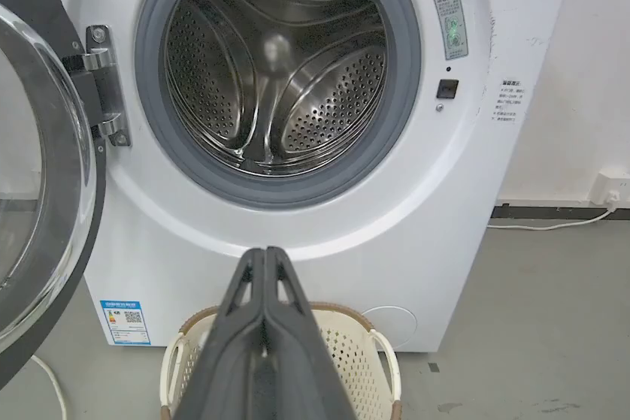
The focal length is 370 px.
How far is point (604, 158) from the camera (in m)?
1.01
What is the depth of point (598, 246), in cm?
99.7
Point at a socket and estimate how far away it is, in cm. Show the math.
Location: (613, 179)
Endpoints: (595, 181), (629, 196)
Size in the image = sqrt((629 - 595)**2 + (196 - 181)**2) = 37 px
Actual size ~ 11.0 cm
Distance = focal length * actual size / size in the image = 370 * 11.0 / 37 = 110.0 cm
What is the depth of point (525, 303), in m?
0.82
